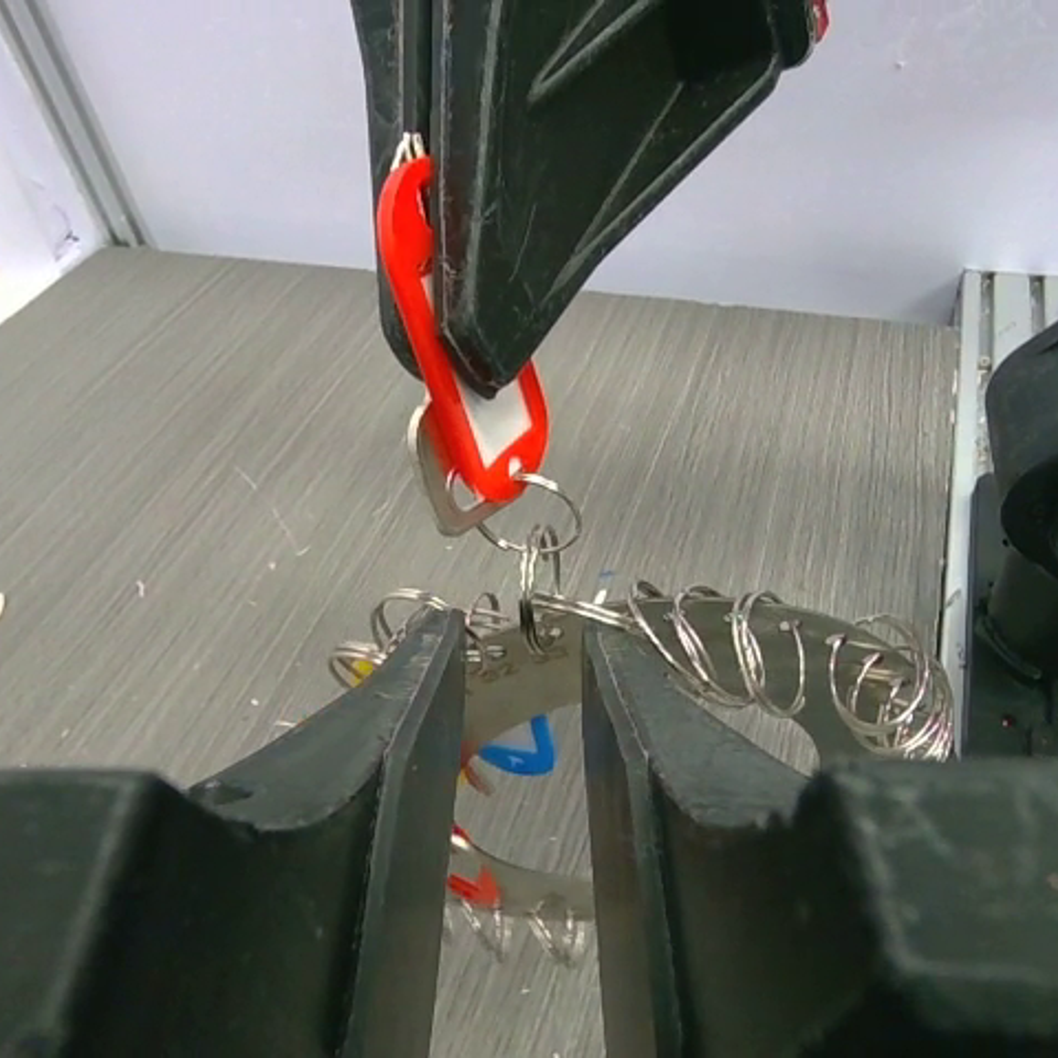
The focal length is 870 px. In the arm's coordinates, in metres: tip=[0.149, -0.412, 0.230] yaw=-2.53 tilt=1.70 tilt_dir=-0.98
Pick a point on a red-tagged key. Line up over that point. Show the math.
Red-tagged key: at (490, 441)
Where the gripper would land: (518, 630)
Error right in the image: about 0.001 m
Error up in the image: about 0.000 m
Image right, in the arm's axes = (cos(yaw), sin(yaw)) = (cos(-2.53), sin(-2.53)) = (-0.819, -0.574)
Image up, in the arm's axes = (-sin(yaw), cos(yaw)) = (0.574, -0.819)
Move = error right * image right + error up * image up = 0.001 * (-0.819, -0.574) + 0.000 * (0.574, -0.819) = (-0.001, -0.001) m
New position = tip + move = (0.149, -0.412) + (-0.001, -0.001) = (0.148, -0.413) m
Length of the move = sqrt((-0.001)^2 + (-0.001)^2) = 0.001 m
Lined up before the move (within 0.02 m)? 0.001 < 0.02, so yes
